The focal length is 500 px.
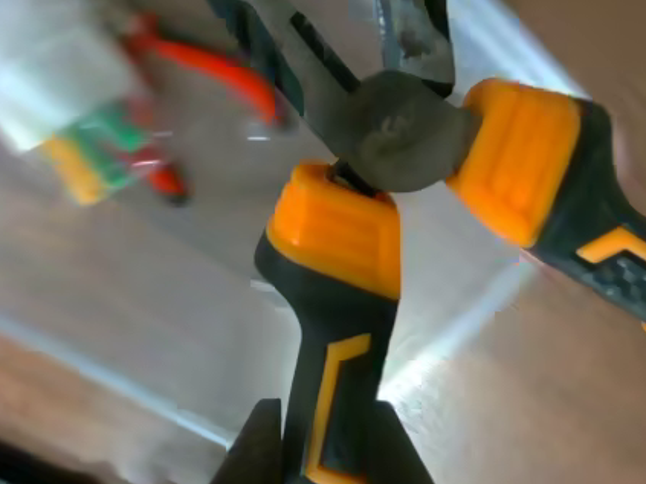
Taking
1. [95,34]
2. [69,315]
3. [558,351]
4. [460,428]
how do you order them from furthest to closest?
1. [460,428]
2. [558,351]
3. [69,315]
4. [95,34]

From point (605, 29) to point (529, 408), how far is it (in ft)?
0.777

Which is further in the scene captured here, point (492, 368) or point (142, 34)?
point (492, 368)

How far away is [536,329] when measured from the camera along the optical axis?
309 mm

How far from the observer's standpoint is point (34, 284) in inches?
11.24

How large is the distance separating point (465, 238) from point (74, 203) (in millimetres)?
216

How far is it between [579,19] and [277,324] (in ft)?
0.746

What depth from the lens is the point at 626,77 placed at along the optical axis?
24.8 cm

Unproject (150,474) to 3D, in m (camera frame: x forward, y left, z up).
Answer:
(0.351, 0.123, -0.166)

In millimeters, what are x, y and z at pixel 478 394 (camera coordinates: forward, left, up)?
(330, -104, -102)

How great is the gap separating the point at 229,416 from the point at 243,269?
0.112 metres

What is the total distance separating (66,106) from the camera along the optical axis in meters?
0.203

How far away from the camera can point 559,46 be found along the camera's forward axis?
0.241 m

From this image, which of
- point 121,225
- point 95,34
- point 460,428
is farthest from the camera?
point 460,428

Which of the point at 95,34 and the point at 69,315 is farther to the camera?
the point at 69,315

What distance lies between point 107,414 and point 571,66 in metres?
0.345

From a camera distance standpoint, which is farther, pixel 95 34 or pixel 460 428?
pixel 460 428

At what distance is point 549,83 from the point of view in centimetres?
24.8

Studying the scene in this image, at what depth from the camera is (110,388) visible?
318mm

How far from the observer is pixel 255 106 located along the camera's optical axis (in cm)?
24.6

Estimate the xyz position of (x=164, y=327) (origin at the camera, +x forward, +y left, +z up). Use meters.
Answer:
(0.301, 0.097, -0.052)

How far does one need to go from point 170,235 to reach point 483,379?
0.712 feet

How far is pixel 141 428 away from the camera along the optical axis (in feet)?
1.094
